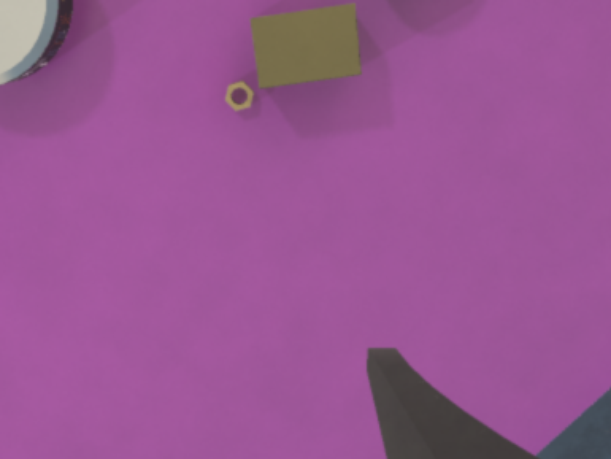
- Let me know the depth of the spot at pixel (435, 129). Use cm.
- 38.7 cm
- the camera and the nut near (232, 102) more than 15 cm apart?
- Yes
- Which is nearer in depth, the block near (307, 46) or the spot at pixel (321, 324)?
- The block near (307, 46)
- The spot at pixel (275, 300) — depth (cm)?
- 40.9 cm
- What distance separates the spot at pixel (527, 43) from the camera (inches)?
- 14.9 in
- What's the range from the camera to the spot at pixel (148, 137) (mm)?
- 382 mm
